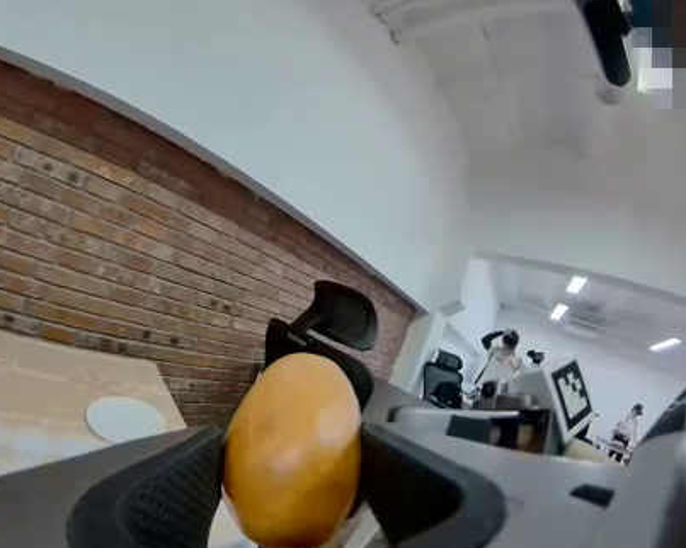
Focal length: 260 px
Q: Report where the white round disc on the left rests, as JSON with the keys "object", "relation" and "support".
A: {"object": "white round disc", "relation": "on", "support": "light-coloured tabletop"}
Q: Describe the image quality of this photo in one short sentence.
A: The photo is somewhat soft and low in resolution, with wide-angle distortion and a pixelated patch in the top right corner.
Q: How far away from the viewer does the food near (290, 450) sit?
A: 0.073 m
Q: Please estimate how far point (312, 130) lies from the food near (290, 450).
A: 1.193 m
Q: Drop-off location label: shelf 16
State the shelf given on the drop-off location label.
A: Shelf 16
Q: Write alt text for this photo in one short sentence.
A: A gripper holds a smooth orange-yellow oval object in a bright room with a brick wall and office chairs.
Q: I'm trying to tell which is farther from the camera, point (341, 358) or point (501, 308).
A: Point (501, 308)
